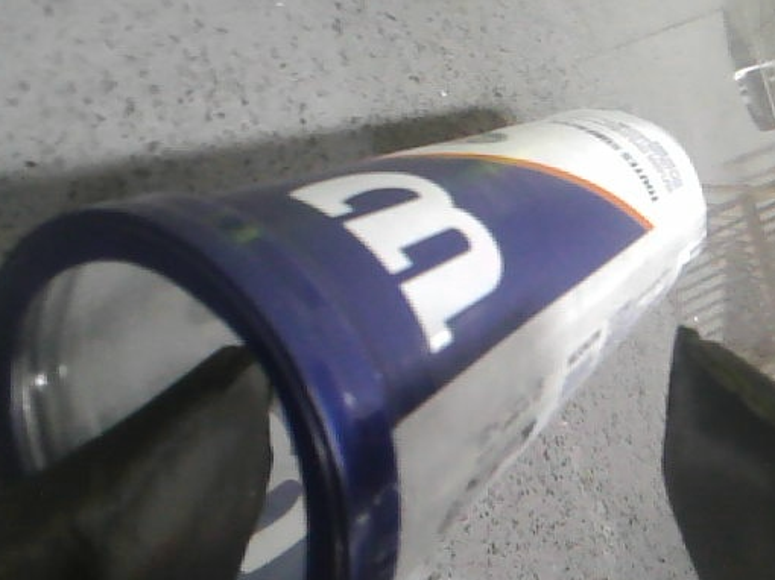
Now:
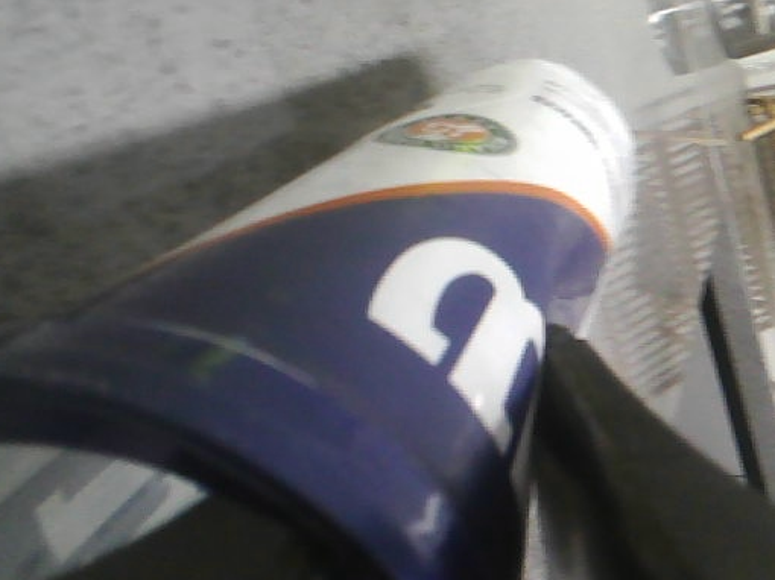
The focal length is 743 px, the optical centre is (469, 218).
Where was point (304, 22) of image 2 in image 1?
[414, 98]
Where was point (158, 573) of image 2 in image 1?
on the gripper
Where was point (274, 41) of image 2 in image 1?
[390, 116]
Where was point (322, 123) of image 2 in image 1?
hidden
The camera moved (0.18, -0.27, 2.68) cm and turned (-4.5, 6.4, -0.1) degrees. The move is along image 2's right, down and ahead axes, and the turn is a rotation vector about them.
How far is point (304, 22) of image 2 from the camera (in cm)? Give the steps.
In image 1: (414, 98)
Lens distortion: small
With the camera's turn undone = (414, 98) rotated by (4.5, -6.4, 0.1) degrees = (328, 35)
Parallax in x = 328 - 304 = 24 px
Pixels from centre = 328 - 469 = -141 px
Depth = (focal length * move right - pixels from centre * move ahead) / parallax = (743 * 0.18 - (-141) * 2.68) / 24 = (133.74 - (-377.88)) / 24 = 511.62 / 24 = 21.3 cm
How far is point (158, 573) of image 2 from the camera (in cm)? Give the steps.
In image 1: it moves with the camera, so can't triangulate
Estimated depth: about 6.1 cm
